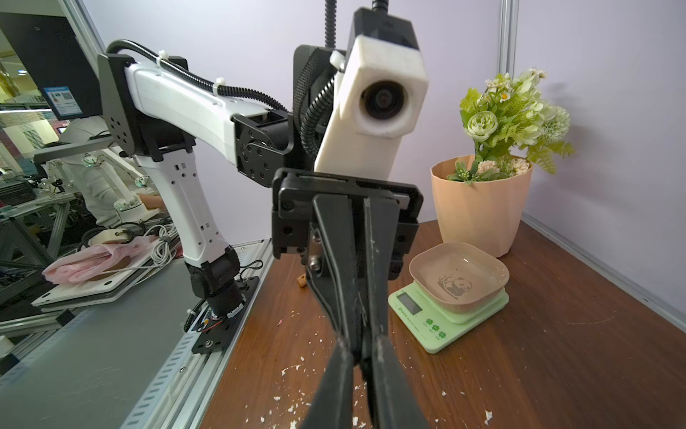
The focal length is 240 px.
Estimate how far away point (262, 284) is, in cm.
60.3
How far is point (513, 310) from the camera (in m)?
0.41
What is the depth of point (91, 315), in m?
0.63
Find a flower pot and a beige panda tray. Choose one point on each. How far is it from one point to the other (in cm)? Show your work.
Flower pot: at (480, 209), depth ≈ 46.3 cm
Beige panda tray: at (461, 276), depth ≈ 44.4 cm
Offset in the image plane ≈ 12.4 cm
Depth offset = 46.3 - 44.4 = 1.9 cm
Distance = sqrt(offset in the image plane^2 + depth offset^2) = sqrt(12.4^2 + 1.9^2) = 12.5 cm
